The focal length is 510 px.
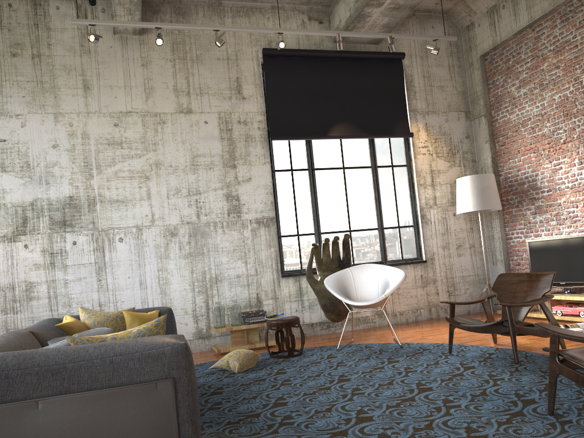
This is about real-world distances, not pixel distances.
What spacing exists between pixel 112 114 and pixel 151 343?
18.5ft

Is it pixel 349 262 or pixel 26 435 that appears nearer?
pixel 26 435

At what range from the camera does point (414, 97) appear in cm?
865

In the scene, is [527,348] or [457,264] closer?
[527,348]

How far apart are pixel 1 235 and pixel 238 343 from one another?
3.46m

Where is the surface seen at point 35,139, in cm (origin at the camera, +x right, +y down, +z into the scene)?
(-350, -130, 688)

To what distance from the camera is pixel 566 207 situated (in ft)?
23.8

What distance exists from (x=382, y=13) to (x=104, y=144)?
4451 millimetres

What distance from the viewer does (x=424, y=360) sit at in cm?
522

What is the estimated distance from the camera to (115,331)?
4.47 m

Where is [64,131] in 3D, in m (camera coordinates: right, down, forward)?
(-3.15, -1.44, 7.00)

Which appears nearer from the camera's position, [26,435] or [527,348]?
[26,435]

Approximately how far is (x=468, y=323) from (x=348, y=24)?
4933 millimetres

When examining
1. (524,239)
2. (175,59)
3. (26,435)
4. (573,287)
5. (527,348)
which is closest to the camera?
(26,435)

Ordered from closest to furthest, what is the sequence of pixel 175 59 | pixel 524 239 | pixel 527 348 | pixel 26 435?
pixel 26 435 < pixel 527 348 < pixel 175 59 < pixel 524 239

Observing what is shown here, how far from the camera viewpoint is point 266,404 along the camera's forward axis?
4136mm

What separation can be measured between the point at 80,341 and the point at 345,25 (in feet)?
22.1

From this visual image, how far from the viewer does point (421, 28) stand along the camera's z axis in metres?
8.81

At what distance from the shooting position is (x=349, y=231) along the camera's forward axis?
8205 millimetres

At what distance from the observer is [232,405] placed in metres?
4.22

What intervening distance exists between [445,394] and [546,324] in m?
1.01

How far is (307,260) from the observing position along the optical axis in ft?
26.1

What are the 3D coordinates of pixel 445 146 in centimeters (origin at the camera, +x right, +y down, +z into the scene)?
(266, -153, 875)
